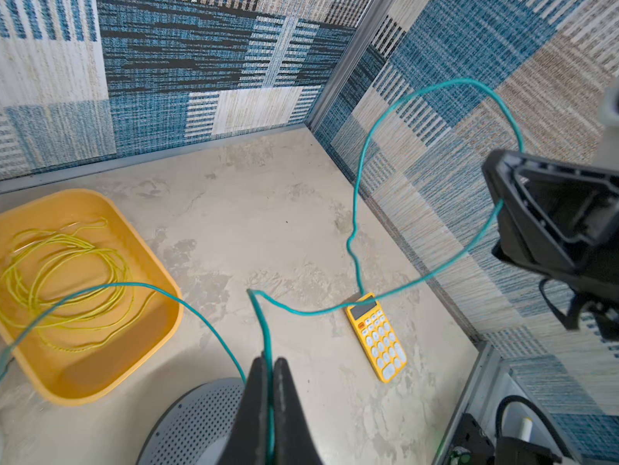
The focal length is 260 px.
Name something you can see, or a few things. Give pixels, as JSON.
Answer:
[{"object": "teal cable", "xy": [318, 313]}, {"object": "yellow cable", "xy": [57, 241]}]

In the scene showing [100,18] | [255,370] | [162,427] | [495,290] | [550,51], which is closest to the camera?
[255,370]

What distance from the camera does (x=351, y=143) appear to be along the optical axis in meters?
0.788

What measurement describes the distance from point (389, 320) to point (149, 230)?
0.496m

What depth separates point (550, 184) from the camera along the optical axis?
0.204 metres

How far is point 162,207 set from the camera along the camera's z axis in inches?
17.58

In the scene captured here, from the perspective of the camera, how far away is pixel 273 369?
8.5cm

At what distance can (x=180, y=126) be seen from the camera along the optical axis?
1.696 feet

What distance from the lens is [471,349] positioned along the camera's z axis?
684mm

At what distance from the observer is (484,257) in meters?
0.667

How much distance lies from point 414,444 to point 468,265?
0.394 metres

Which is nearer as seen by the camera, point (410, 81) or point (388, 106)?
point (410, 81)

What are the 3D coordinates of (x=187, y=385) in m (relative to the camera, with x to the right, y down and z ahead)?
(-0.173, 0.201, 0.351)

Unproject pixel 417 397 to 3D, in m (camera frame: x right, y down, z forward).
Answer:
(0.200, 0.294, 0.541)

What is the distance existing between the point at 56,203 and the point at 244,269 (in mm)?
297

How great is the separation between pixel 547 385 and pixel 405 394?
1.263 ft

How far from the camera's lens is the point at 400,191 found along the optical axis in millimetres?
743

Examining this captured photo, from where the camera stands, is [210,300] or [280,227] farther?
[280,227]
